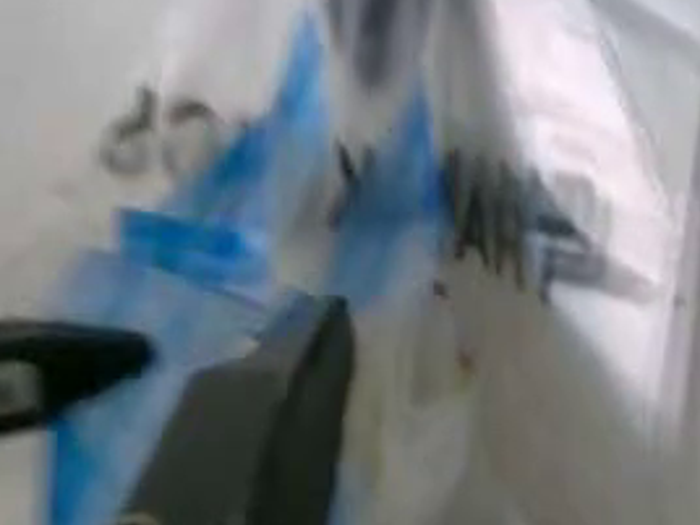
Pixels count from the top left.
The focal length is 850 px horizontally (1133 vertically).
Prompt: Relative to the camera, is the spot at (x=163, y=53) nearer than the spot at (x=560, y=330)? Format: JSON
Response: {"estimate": false}

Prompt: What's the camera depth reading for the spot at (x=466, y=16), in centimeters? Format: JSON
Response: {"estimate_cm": 39.7}

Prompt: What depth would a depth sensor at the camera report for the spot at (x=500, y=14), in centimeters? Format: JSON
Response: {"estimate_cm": 38.9}

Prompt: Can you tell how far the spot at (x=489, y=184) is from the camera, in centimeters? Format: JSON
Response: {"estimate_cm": 39.7}

